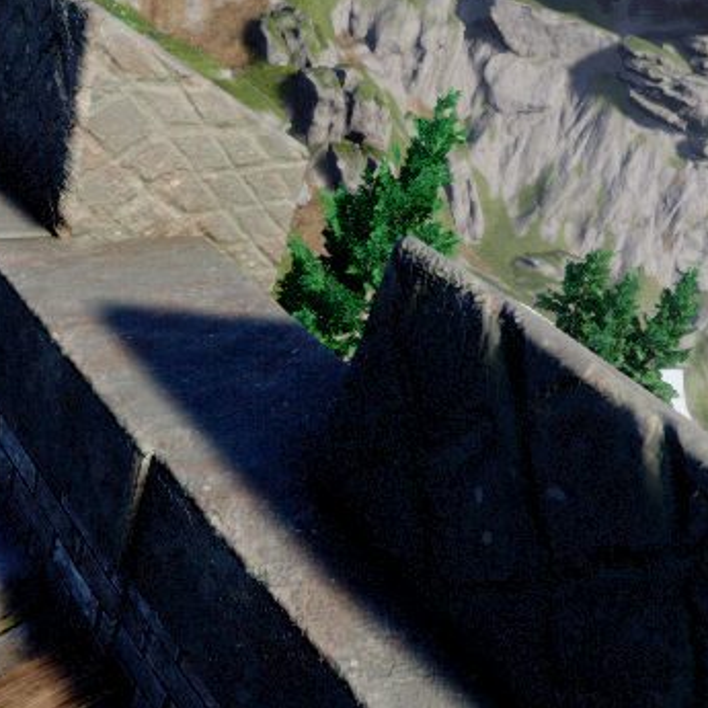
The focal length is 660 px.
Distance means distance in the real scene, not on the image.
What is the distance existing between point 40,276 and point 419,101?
2934 inches

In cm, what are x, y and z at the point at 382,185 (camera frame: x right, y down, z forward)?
(60, -325, 1236)

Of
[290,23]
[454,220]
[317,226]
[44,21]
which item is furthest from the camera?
[454,220]

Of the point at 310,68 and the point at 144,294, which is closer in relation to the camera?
the point at 144,294

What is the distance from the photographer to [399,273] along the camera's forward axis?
1740mm

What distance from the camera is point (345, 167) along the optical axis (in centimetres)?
4744

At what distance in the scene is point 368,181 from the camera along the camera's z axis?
12.1 meters

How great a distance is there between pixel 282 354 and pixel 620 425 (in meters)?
1.67

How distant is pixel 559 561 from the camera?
155 cm

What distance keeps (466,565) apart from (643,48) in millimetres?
84233

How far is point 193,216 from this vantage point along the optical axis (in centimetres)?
336

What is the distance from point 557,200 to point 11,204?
78.4 metres

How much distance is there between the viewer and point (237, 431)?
7.71 ft

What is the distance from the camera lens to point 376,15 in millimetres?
69343

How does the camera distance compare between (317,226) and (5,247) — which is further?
(317,226)

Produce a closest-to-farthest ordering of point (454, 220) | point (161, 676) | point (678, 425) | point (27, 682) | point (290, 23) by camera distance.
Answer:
point (678, 425) < point (161, 676) < point (27, 682) < point (290, 23) < point (454, 220)

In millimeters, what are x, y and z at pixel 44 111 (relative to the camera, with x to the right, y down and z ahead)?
(-1265, -1031, 2913)

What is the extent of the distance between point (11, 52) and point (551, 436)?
2905 mm

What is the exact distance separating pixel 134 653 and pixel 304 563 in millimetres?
912

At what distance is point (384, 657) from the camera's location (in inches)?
70.9

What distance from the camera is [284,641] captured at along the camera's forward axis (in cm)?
187

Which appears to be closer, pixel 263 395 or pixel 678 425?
pixel 678 425

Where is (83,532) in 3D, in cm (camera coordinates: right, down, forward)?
(-92, 61, 261)
